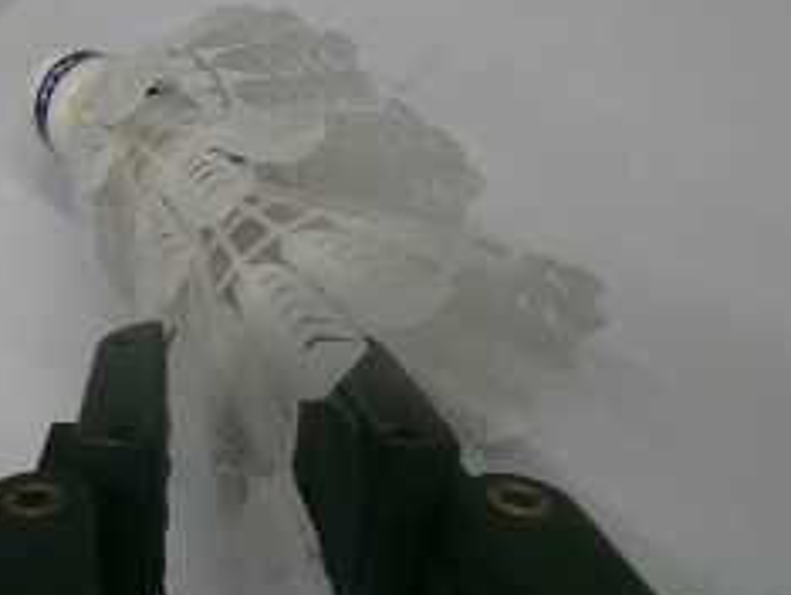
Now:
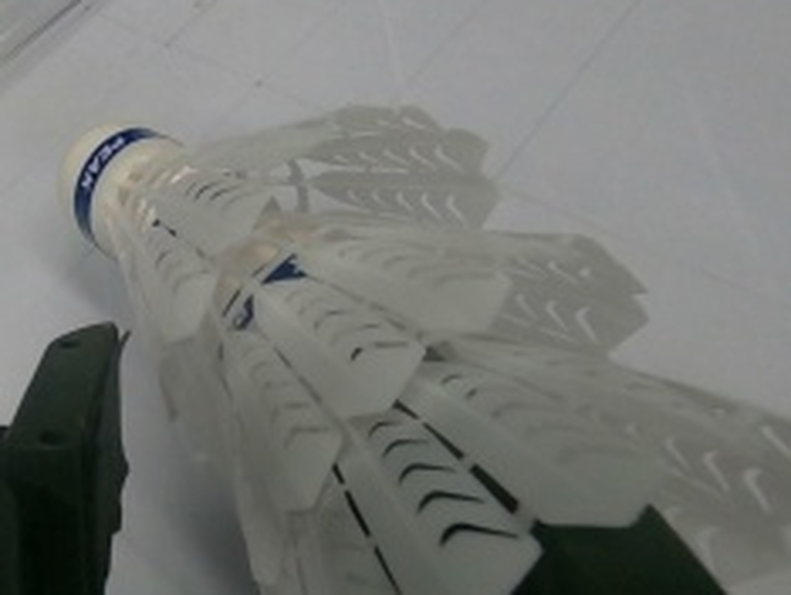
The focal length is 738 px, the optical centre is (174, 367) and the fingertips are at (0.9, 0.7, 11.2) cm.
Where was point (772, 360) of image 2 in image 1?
[630, 226]
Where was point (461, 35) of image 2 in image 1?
out of view
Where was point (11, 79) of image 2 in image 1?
out of view
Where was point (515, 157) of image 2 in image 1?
[427, 63]
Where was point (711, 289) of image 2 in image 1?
[585, 168]
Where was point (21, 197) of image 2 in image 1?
[0, 121]
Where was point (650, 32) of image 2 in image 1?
out of view
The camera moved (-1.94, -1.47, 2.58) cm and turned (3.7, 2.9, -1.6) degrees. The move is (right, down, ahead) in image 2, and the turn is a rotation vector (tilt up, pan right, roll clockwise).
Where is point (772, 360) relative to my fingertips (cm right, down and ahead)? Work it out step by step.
Same point in image 1: (630, 226)
Lens distortion: small
Corrected for the turn = (630, 226) rotated by (-3.7, -2.9, 1.6) degrees = (579, 290)
Shift in x = 579 − 772 = -193 px
Pixels from centre = 579 − 174 = 405 px
Depth = (focal length × move right − pixels from centre × move ahead) / shift = (738 × (-1.94) − 405 × 2.58) / (-193) = (-1431.72 − 1044.9) / (-193) = -2476.62 / (-193) = 12.8 cm
Right of the camera = (x − centre x) × depth / focal length = (772 − 174) × 12.8 / 738 = 10.4 cm
Down from the camera = (y − centre y) × depth / focal length = (360 − 367) × 12.8 / 738 = -0.1 cm
Offset = (right, down, depth) − fingertips = (10.4, -0.1, 12.8) − (0.9, 0.7, 11.2) = (9.5, -0.8, 1.6) cm
Between the fingers? no
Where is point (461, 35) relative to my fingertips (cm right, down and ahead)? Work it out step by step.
Same point in image 1: out of view, so can't triangulate
Depth by eye ≈ 17.7 cm
Right of the camera = (x − centre x) × depth / focal length = (461 − 174) × 17.7 / 738 = 6.9 cm
Down from the camera = (y − centre y) × depth / focal length = (35 − 367) × 17.7 / 738 = -8.0 cm
Offset = (right, down, depth) − fingertips = (6.9, -8.0, 17.7) − (0.9, 0.7, 11.2) = (6.0, -8.7, 6.5) cm
Between the fingers? no
